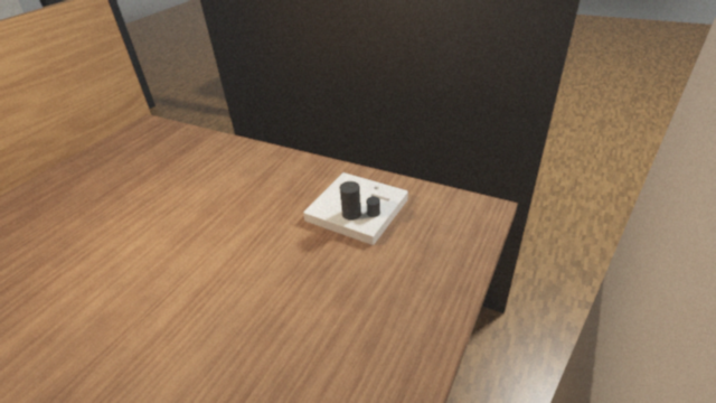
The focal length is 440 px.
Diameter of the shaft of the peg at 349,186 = 4cm
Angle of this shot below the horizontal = 38°
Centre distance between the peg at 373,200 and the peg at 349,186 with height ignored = 4cm
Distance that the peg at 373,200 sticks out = 3cm
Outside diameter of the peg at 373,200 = 3cm
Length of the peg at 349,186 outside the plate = 7cm
